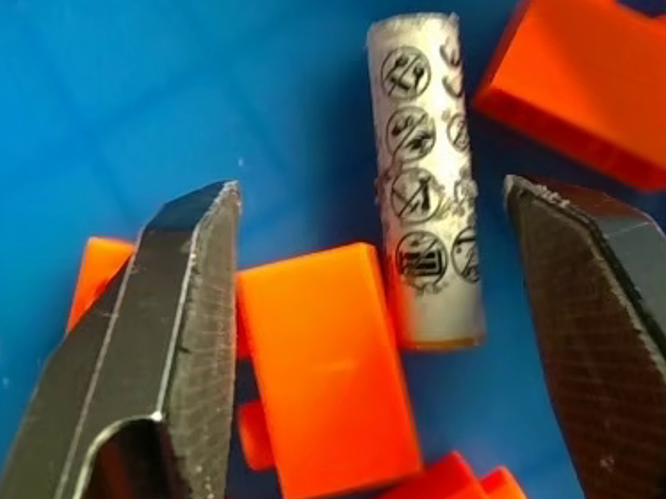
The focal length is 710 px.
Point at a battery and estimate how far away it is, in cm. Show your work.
Position in the image: (428, 180)
Opposite edges: (408, 14), (443, 347)
Size in the image = √((443 − 408)² + (347 − 14)²) = 335 px
Real size ≈ 4.9 cm
Distance = focal length × real size ÷ size in the image = 710 × 4.9 ÷ 335 = 10.4 cm
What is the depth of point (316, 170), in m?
0.11
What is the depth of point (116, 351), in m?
0.07
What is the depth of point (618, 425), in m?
0.07
